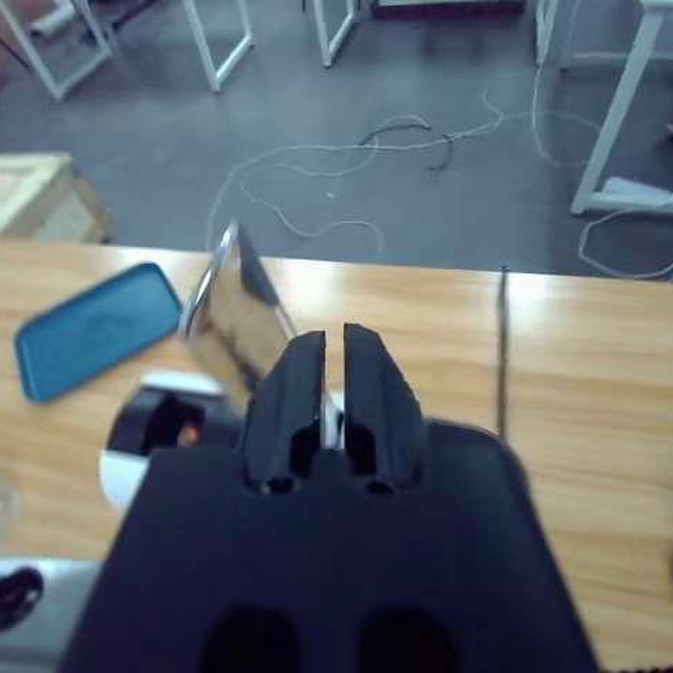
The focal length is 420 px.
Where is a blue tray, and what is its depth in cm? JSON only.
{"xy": [77, 340], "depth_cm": 61.5}
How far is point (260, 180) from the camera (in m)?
2.124
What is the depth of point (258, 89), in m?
2.684
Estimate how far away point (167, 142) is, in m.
2.490
